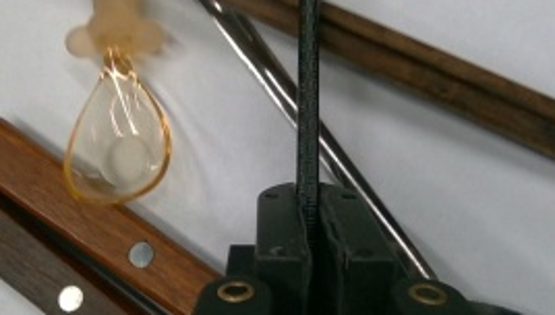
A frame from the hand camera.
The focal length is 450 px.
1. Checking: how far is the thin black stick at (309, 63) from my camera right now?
10.8 cm.
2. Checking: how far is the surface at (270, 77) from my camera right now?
12.9 cm.
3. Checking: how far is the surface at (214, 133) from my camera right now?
12.5 cm.
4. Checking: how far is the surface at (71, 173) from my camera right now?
10.9 cm.
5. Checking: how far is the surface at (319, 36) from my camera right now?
11.3 cm.
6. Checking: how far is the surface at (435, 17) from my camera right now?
13.4 cm.
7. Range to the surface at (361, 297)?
7.2 cm.
